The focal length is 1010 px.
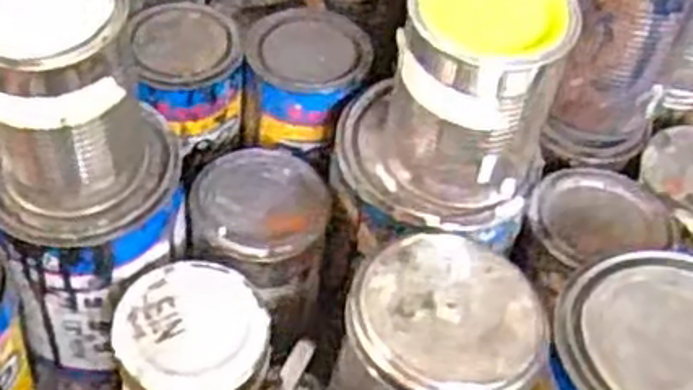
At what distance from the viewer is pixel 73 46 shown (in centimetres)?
42.1

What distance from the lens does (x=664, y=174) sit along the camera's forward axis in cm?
57.3

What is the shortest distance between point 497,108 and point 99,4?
18.4cm

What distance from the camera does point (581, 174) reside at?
22.49 inches

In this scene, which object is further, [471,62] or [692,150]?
[692,150]

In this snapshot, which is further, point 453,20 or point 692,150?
point 692,150

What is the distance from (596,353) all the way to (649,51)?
168 millimetres

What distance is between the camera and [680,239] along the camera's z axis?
1.825ft

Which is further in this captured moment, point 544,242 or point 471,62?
point 544,242

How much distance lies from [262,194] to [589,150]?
0.619 ft

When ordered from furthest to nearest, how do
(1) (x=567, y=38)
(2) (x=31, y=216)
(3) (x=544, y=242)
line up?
(3) (x=544, y=242)
(2) (x=31, y=216)
(1) (x=567, y=38)

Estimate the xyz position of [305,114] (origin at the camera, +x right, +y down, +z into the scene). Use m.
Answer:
(-0.023, -0.045, 0.566)

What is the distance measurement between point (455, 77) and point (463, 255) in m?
0.081

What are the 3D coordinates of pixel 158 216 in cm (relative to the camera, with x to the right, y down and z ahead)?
(-9.5, 1.1, 50.1)

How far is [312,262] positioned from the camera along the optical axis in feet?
1.782

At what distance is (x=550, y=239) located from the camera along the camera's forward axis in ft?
1.771

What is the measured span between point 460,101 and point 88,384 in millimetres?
272

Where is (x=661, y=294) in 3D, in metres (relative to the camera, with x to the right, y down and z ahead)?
(0.143, 0.044, 0.488)

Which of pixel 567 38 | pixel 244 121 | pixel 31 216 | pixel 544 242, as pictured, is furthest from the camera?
pixel 244 121

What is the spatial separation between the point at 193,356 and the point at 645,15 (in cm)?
28.2

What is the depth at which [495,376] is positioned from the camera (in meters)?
0.409

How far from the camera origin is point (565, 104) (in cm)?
57.0

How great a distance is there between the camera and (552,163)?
58.6 cm
